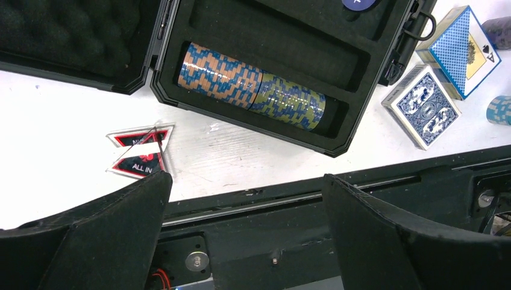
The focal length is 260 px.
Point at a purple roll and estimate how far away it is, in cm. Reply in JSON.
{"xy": [495, 26], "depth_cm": 31.1}
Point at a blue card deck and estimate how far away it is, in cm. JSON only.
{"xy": [419, 105], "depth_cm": 32.2}
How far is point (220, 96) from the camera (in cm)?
23.2
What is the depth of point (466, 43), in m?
0.307
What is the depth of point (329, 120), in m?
0.280
